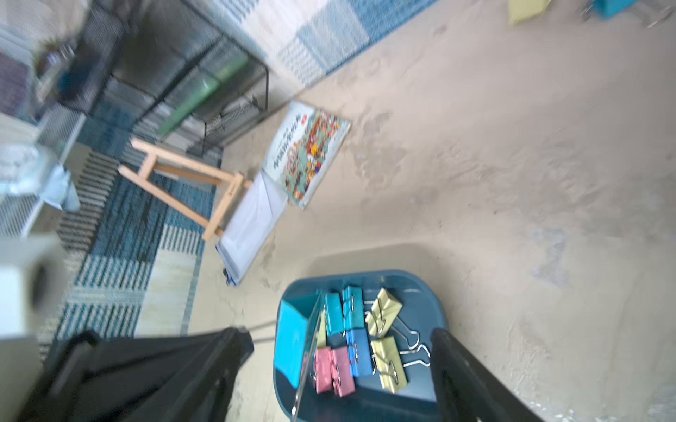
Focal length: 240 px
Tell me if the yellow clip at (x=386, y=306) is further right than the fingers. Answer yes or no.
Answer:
yes
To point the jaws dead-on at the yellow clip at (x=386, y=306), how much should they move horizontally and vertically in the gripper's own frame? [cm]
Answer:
right by 6.7 cm, then down by 16.0 cm
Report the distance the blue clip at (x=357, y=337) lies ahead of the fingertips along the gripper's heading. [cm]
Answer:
~15.8 cm
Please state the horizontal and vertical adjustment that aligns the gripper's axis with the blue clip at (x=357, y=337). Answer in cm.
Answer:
right by 3.1 cm, then down by 20.8 cm
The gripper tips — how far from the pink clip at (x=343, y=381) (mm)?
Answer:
~286 mm
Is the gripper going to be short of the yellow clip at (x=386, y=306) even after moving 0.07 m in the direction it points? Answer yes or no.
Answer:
yes
